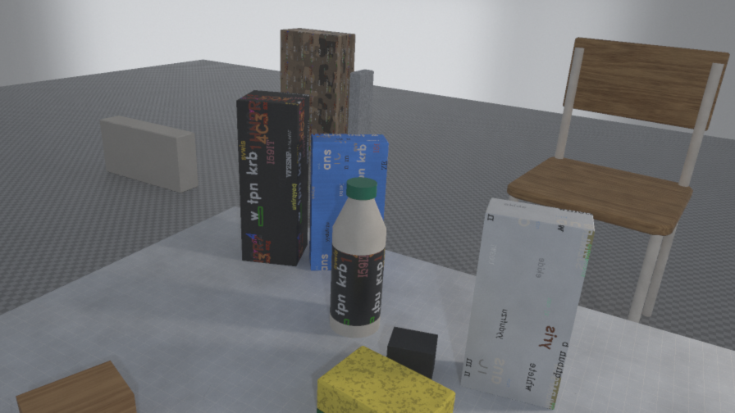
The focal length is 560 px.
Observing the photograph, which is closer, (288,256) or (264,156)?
(264,156)

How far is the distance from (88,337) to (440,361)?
1.163ft

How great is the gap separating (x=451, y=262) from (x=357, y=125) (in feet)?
2.103

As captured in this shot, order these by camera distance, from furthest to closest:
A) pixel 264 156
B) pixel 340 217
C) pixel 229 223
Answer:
pixel 229 223 > pixel 264 156 > pixel 340 217

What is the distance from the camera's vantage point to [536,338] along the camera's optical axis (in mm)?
480

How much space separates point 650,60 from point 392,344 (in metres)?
1.498

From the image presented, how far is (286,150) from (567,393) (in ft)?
1.298

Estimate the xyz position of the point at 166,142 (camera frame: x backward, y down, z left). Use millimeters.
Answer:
(-2568, -296, 924)

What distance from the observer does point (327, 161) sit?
65.7 centimetres

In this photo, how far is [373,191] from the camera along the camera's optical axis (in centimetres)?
54.0

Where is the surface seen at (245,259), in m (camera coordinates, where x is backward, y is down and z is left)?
(-0.723, 0.068, 0.157)

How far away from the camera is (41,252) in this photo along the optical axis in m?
2.034

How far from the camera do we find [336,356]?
21.81 inches

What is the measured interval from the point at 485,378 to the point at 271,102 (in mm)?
377

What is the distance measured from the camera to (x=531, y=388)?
1.638 feet

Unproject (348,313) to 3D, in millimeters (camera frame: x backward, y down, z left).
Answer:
(-573, 110, 20)

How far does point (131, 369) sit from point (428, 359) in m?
0.275

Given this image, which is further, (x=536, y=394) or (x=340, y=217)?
(x=340, y=217)

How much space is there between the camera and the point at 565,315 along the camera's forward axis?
1.525 ft

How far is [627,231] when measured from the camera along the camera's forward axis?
2494mm

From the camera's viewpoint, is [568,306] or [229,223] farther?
[229,223]

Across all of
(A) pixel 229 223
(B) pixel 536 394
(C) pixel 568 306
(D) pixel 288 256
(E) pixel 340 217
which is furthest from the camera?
(A) pixel 229 223

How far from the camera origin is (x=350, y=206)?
1.786ft
